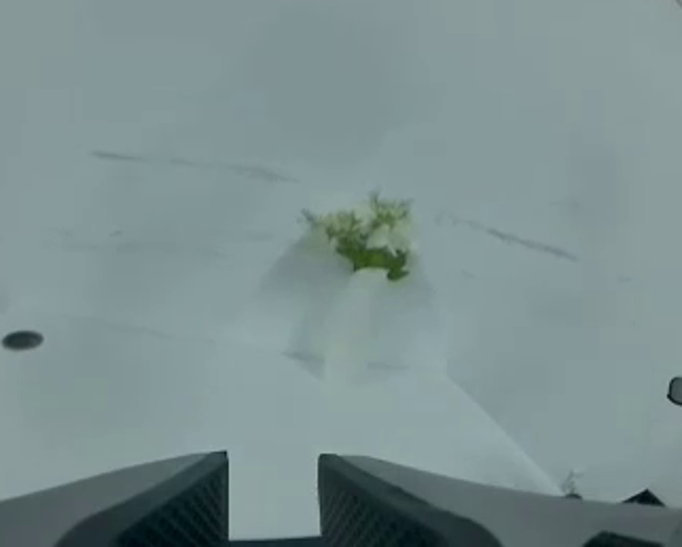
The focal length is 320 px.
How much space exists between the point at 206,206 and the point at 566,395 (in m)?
1.033

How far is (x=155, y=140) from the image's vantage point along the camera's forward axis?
443 mm

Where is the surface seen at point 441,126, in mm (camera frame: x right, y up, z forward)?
(187, 265, 558)

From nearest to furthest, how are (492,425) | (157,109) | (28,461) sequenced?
(28,461) < (157,109) < (492,425)

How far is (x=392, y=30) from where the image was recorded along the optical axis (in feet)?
1.645

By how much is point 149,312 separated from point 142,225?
156 millimetres

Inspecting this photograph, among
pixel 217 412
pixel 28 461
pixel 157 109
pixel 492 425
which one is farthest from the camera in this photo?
pixel 492 425

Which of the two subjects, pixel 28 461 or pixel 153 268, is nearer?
pixel 28 461

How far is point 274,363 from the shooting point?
533 mm

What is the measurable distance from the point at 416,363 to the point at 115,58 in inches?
31.36

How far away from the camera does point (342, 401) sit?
0.481 m

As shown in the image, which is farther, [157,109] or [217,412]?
[157,109]

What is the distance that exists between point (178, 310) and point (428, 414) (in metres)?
0.463

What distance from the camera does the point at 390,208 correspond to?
56.2 cm

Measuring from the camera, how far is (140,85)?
16.43 inches

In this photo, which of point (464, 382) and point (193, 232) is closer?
point (193, 232)

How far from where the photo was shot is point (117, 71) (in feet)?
1.313

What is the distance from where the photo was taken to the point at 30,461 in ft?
0.644

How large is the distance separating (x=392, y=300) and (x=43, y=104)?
0.730 m

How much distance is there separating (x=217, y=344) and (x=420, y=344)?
0.398 metres

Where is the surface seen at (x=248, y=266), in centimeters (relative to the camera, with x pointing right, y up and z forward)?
(-15.5, 1.4, 52.3)

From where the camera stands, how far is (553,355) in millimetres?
756

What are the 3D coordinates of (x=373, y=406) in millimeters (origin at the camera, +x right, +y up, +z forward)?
(57, -211, 493)
